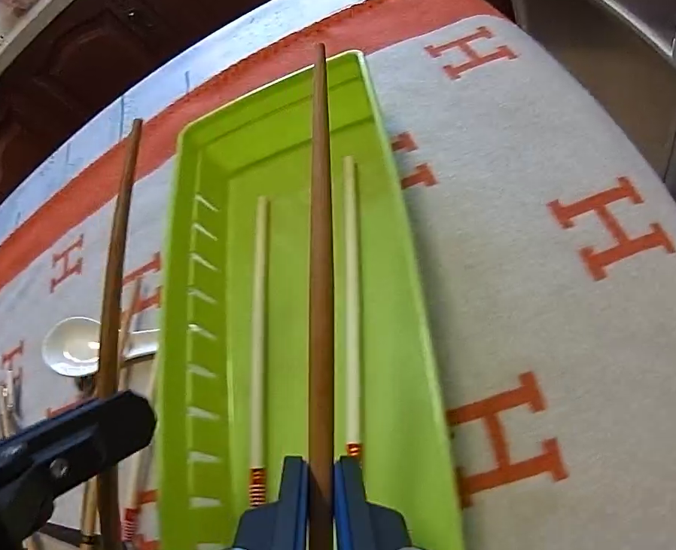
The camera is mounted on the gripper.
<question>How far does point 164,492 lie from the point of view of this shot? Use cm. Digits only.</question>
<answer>15.9</answer>
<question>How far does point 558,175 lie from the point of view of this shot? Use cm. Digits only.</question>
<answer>20.3</answer>
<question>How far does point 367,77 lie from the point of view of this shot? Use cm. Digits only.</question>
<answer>21.4</answer>
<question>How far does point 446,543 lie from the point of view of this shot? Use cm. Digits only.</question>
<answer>15.0</answer>
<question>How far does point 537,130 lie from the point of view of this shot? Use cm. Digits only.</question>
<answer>21.9</answer>
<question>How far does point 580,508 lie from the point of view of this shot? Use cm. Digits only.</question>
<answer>13.8</answer>
